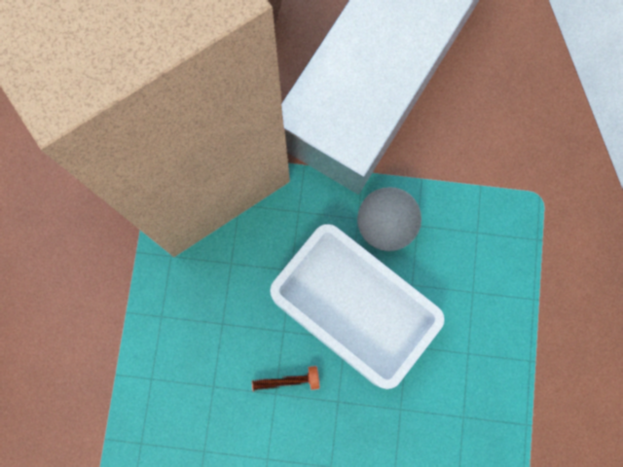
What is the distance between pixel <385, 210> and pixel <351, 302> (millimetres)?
70
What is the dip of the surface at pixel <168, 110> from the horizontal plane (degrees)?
90
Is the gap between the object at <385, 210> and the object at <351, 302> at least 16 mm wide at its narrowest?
no
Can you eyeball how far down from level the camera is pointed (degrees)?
79
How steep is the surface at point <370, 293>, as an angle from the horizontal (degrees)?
0
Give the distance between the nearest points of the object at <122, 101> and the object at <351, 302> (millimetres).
44
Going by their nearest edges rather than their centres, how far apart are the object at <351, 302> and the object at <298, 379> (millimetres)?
15
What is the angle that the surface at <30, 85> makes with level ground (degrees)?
0
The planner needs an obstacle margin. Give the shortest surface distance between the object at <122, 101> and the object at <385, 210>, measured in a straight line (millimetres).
53
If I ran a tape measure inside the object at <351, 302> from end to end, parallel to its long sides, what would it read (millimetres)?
92
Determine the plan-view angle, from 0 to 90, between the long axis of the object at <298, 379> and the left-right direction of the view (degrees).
7
